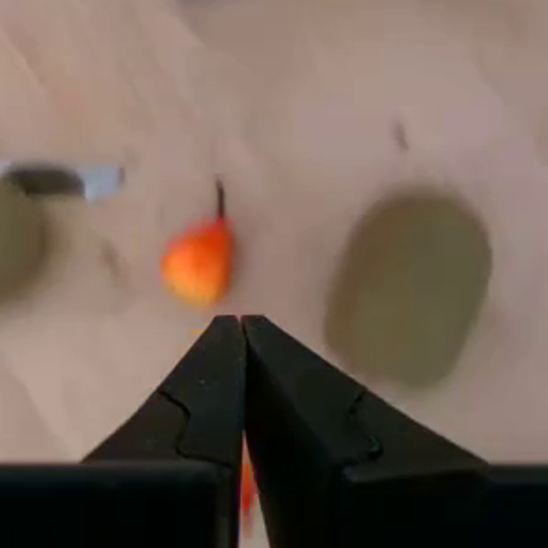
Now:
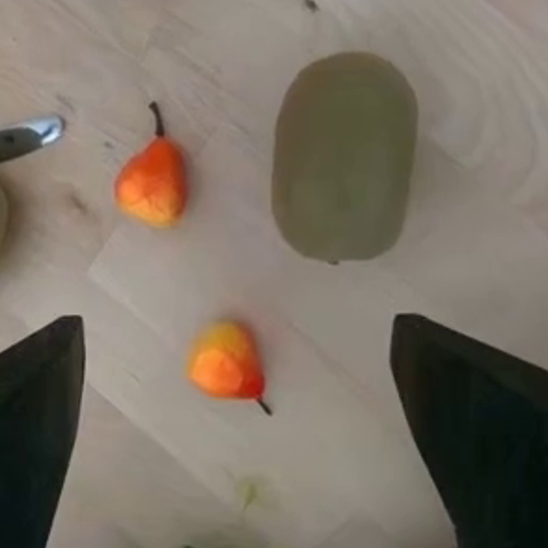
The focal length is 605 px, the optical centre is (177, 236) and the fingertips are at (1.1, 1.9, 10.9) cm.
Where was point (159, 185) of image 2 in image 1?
[209, 263]
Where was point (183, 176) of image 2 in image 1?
[233, 258]
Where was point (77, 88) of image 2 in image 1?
[146, 145]
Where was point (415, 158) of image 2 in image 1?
[480, 309]
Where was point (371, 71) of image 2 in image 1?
[457, 214]
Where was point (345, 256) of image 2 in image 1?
[392, 379]
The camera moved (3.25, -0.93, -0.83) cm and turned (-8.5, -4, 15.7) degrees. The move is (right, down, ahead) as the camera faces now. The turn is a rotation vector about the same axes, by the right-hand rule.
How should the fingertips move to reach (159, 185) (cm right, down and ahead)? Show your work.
In image 1: (209, 263)
Lens distortion: small
With the camera's turn undone = (209, 263) rotated by (8.5, 4, -15.7) degrees = (245, 158)
Shift in x = 245 - 159 = 86 px
Pixels from centre = 245 - 177 = 68 px
Depth = (focal length * move right - pixels from centre * move ahead) / shift = (605 * 3.25 - 68 * (-0.83)) / 86 = (1966.25 - (-56.44)) / 86 = 2022.69 / 86 = 23.5 cm
Right of the camera = (x - centre x) * depth / focal length = (159 - 177) * 23.5 / 605 = -0.7 cm
Down from the camera = (y - centre y) * depth / focal length = (185 - 236) * 23.5 / 605 = -2.0 cm
From the fingertips = (right, down, depth) - fingertips = (-0.7, -2.0, 23.5) - (1.1, 1.9, 10.9) = (-1.8, -3.9, 12.6) cm
Would the fingertips close on that exact spot? no
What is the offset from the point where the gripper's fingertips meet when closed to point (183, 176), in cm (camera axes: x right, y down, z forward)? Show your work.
In image 1: (233, 258)
Lens distortion: small
With the camera's turn undone = (233, 258) rotated by (8.5, 4, -15.7) degrees = (268, 147)
Shift in x = 268 - 183 = 85 px
Pixels from centre = 268 - 177 = 91 px
Depth = (focal length * move right - pixels from centre * move ahead) / shift = (605 * 3.25 - 91 * (-0.83)) / 85 = (1966.25 - (-75.53)) / 85 = 2041.78 / 85 = 24.0 cm
Right of the camera = (x - centre x) * depth / focal length = (183 - 177) * 24.0 / 605 = 0.2 cm
Down from the camera = (y - centre y) * depth / focal length = (176 - 236) * 24.0 / 605 = -2.4 cm
From the fingertips = (right, down, depth) - fingertips = (0.2, -2.4, 24.0) - (1.1, 1.9, 10.9) = (-0.9, -4.3, 13.1) cm
Would the fingertips close on that exact spot? no
